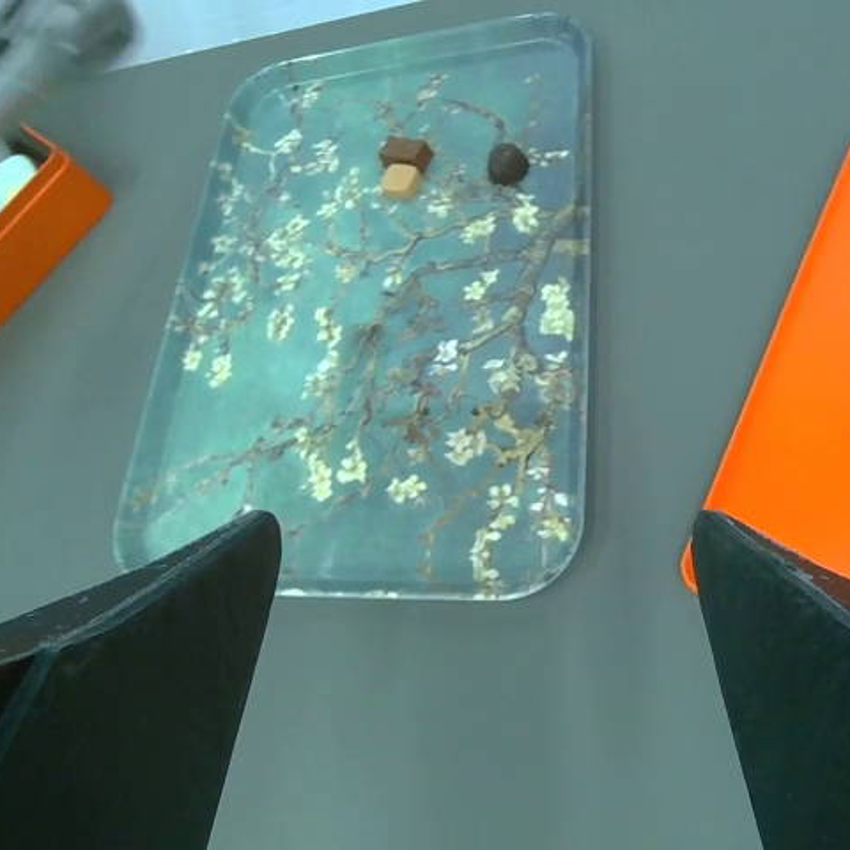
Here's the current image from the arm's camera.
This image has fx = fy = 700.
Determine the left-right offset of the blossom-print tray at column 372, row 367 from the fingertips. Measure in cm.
8.1 cm to the left, roughly.

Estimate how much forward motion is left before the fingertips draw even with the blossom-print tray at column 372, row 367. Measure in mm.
Around 249 mm forward.

